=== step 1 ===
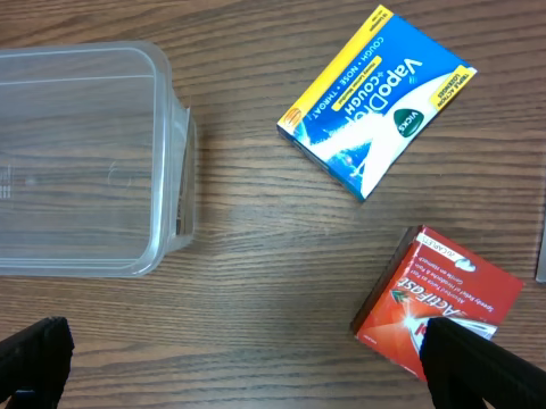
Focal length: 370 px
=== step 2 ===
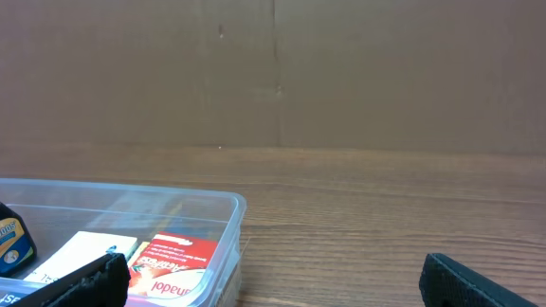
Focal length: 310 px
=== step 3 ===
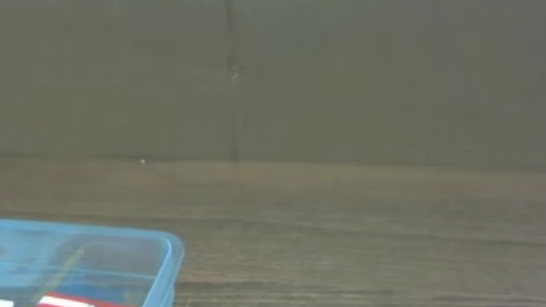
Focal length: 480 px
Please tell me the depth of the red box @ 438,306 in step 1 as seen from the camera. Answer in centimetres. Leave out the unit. 24.1
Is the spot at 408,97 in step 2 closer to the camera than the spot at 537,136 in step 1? Nope
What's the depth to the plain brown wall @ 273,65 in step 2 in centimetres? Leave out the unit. 57.3
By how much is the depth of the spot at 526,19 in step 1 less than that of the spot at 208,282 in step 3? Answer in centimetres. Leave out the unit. 12.4
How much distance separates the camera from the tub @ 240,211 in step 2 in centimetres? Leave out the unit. 28.1
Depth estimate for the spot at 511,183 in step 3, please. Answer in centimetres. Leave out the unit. 58.2
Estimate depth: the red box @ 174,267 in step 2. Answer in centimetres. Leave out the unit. 25.8
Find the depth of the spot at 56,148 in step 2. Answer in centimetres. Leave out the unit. 70.6
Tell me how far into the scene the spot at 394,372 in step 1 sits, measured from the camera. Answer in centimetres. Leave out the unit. 27.3
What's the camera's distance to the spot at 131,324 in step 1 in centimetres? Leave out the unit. 29.0
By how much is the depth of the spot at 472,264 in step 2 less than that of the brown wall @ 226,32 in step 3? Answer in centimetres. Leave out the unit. 24.3
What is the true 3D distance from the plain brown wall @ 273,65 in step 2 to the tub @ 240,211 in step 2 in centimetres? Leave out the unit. 36.5
